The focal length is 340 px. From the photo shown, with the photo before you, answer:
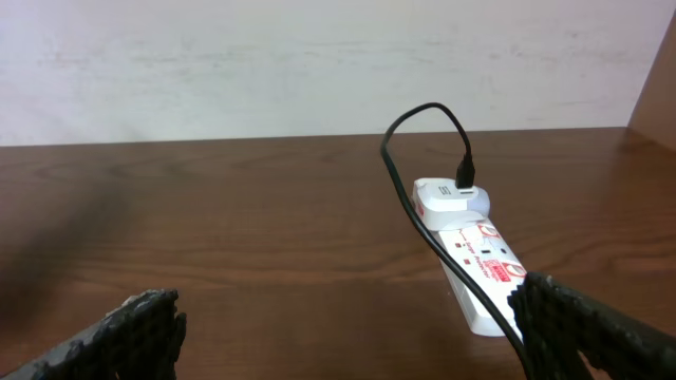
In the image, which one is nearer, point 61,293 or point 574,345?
point 574,345

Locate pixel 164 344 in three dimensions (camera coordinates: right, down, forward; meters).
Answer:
(-0.048, 0.044, 0.095)

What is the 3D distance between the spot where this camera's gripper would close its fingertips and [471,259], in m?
0.251

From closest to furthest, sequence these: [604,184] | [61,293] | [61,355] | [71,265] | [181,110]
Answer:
[61,355]
[61,293]
[71,265]
[604,184]
[181,110]

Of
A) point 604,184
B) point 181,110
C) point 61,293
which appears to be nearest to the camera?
point 61,293

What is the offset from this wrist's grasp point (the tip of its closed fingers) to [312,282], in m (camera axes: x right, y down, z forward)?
(-0.021, 0.054, 0.231)

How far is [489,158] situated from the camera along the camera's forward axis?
20.83 inches

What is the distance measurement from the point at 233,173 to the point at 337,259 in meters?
0.241

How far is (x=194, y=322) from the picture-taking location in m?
0.289

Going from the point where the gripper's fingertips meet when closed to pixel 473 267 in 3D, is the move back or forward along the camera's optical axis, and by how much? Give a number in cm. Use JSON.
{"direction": "forward", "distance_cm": 20.6}

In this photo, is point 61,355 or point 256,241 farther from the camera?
point 256,241

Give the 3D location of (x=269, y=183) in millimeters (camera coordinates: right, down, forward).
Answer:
(-92, -8, 485)

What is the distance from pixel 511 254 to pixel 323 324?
7.21 inches

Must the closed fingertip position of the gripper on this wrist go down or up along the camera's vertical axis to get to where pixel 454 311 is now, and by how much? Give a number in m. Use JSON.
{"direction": "down", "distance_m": 0.071}

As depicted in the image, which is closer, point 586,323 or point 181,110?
point 586,323

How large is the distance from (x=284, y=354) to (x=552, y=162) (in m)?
0.478

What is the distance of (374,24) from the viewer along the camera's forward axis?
1.702 ft

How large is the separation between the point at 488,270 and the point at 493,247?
3.5 cm

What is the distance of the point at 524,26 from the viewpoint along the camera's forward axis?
523 mm

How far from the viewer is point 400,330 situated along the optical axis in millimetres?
279

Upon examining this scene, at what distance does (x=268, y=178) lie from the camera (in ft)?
1.622

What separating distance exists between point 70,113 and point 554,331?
73.6 centimetres

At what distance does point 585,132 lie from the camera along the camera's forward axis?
0.608 metres

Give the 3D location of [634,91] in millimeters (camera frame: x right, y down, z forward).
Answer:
(510, -166, 578)

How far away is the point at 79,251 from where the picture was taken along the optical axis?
1.201ft

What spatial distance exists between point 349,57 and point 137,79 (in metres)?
0.346

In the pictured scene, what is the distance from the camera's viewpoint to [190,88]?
0.564 metres
